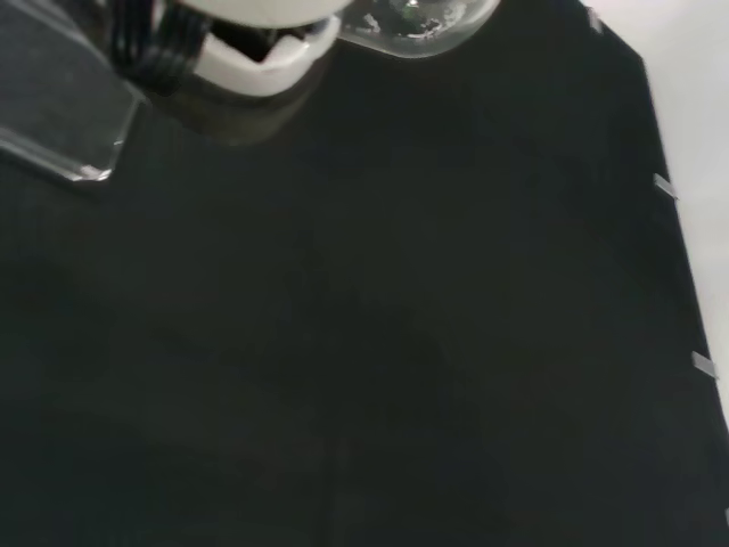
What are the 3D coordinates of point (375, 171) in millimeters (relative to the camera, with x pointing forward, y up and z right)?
(541, 80, 6)

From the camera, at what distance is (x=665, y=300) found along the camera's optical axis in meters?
0.769

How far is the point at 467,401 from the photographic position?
50.5 centimetres

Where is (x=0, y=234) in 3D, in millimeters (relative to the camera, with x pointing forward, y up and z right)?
(341, 20, -178)

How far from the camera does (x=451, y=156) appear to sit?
617 mm

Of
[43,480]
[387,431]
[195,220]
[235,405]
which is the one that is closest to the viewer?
[43,480]

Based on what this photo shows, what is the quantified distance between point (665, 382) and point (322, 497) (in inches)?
17.32

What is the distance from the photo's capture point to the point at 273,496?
378mm

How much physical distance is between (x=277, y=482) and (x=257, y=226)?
159 millimetres

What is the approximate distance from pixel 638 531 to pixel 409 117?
0.391 m

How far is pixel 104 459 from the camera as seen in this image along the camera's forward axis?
0.330 m

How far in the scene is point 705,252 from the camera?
833 mm

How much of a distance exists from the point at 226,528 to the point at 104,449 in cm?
7.3

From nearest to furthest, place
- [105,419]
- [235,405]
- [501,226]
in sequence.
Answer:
[105,419]
[235,405]
[501,226]

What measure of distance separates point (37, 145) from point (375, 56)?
317mm

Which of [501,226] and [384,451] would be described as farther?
[501,226]

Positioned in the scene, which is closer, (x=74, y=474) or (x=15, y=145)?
(x=74, y=474)

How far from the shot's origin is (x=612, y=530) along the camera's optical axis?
0.550 metres

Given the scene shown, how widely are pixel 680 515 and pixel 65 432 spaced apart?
526 mm

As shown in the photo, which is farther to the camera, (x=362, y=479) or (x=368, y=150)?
(x=368, y=150)

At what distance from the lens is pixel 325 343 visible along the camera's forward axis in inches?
17.40

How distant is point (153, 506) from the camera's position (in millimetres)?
336

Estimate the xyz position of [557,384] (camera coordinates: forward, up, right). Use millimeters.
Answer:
(582, -92, 158)
